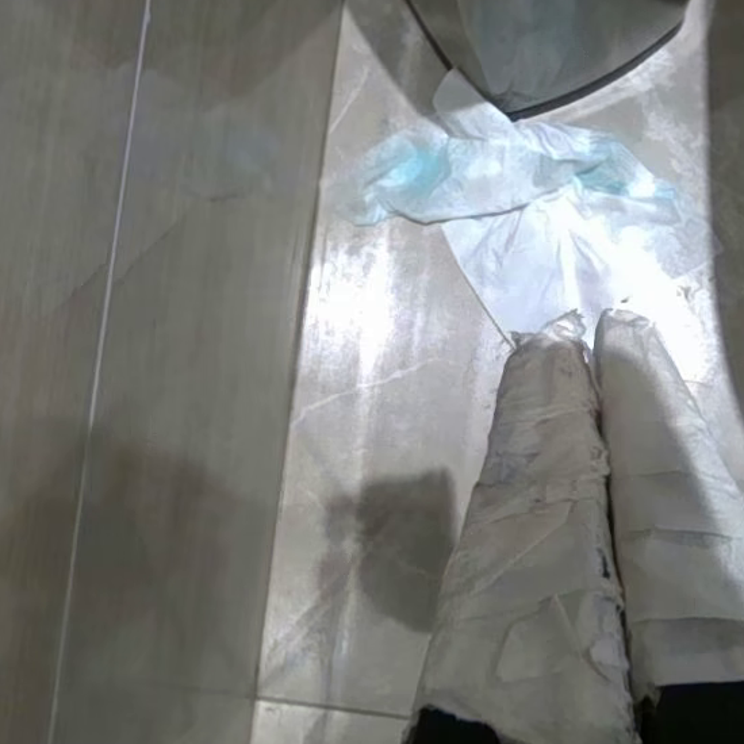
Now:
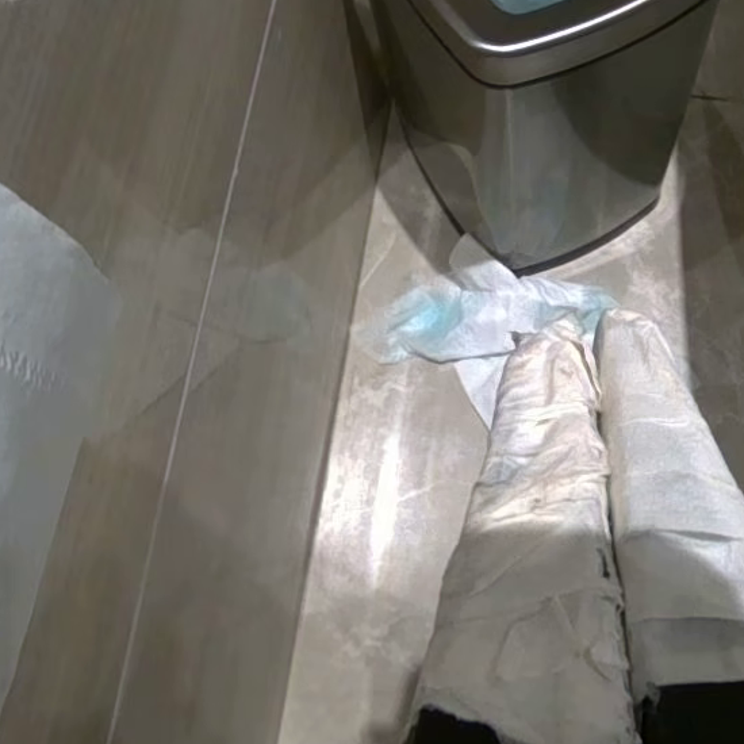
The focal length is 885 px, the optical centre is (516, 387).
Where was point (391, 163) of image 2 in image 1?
out of view
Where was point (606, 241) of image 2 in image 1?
[619, 75]
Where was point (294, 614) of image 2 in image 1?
[272, 506]
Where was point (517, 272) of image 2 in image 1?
[513, 115]
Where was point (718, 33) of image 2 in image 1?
out of view
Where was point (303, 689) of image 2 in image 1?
[283, 587]
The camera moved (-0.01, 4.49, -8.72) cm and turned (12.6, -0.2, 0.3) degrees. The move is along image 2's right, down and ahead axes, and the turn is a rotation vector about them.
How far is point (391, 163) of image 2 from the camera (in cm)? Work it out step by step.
Same point in image 1: out of view, so can't triangulate
Depth: about 78.8 cm
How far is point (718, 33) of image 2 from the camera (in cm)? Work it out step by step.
Same point in image 1: out of view, so can't triangulate
Depth: about 86.4 cm
